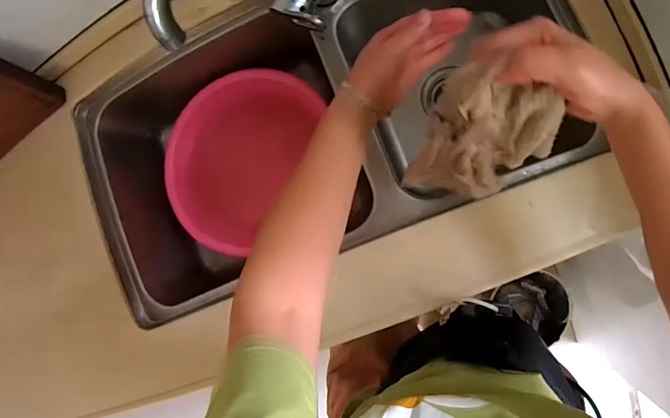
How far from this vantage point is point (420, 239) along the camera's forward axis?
497mm

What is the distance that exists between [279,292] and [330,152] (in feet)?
0.407

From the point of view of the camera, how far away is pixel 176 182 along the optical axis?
699mm

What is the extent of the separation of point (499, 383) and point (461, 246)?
173mm

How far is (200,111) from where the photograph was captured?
680 mm

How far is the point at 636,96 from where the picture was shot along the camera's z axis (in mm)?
228

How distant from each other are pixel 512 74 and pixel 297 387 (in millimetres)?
228

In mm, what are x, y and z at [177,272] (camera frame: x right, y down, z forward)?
(-259, 97, 682)

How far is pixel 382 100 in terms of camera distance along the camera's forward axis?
39.3 centimetres

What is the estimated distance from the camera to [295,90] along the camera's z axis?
2.136 feet

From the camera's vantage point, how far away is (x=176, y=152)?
2.278 feet

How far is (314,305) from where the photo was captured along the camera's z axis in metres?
0.340

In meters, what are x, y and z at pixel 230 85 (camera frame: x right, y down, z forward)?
(-0.168, -0.199, 0.671)

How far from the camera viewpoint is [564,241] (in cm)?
47.2

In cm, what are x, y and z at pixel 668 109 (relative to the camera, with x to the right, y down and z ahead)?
(36.7, -12.8, 38.3)
